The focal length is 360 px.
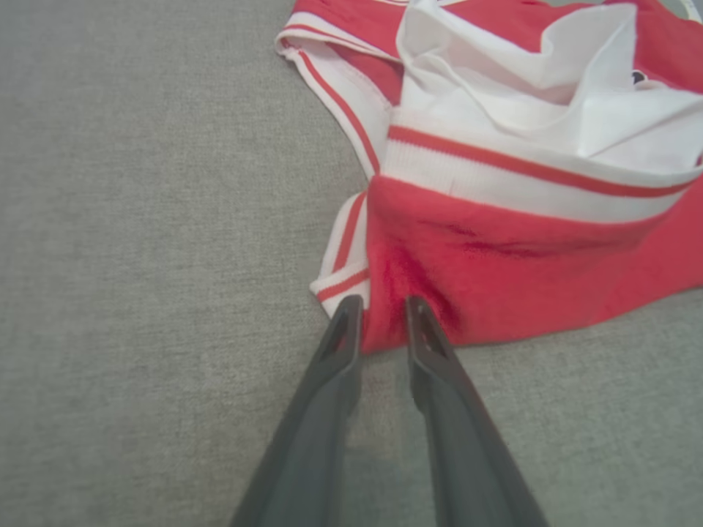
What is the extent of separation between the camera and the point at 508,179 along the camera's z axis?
0.291ft

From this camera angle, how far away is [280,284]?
121 millimetres

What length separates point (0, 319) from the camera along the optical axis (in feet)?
0.359

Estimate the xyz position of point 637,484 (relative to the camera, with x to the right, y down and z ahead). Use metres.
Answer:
(0.093, 0.072, 0.101)

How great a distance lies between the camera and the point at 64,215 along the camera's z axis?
0.128 meters

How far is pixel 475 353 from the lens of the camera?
0.114 m

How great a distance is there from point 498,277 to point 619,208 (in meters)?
0.037

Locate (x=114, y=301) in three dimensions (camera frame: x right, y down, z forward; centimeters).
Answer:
(-7.1, 1.2, 11.4)

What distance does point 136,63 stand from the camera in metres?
0.174

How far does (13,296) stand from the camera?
113mm

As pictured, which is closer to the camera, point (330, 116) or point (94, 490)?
point (94, 490)

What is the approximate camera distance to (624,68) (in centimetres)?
11.7

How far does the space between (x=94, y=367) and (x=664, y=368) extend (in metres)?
0.190

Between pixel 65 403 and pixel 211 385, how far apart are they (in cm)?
3.7

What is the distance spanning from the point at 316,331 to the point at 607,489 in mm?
106

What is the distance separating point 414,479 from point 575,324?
78 millimetres

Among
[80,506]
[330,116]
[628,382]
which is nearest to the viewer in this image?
[80,506]

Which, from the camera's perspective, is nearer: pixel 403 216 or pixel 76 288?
pixel 403 216

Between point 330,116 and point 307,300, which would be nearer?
point 307,300

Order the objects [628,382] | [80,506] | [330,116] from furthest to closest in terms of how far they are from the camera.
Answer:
[330,116], [628,382], [80,506]

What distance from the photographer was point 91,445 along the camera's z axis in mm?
96

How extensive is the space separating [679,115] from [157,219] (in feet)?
0.575

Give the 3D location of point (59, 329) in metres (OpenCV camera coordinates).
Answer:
(-0.084, 0.019, 0.109)
